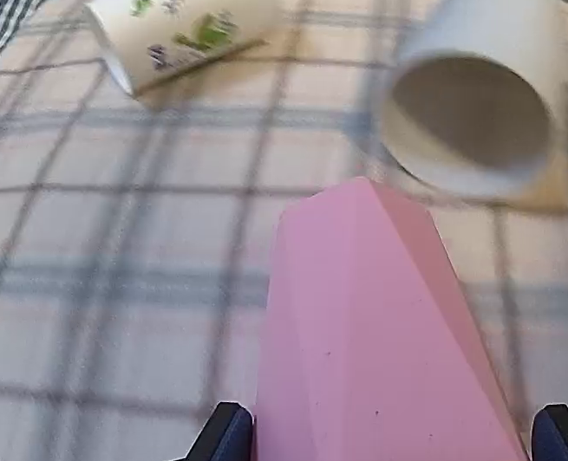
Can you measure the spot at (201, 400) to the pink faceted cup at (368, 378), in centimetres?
9 cm.
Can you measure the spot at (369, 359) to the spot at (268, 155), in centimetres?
14 cm.
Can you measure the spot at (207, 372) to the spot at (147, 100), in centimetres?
14 cm.
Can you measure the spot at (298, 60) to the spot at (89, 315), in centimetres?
17 cm.
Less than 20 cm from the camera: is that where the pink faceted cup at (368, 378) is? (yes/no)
Yes.
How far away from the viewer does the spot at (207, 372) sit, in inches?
7 in.
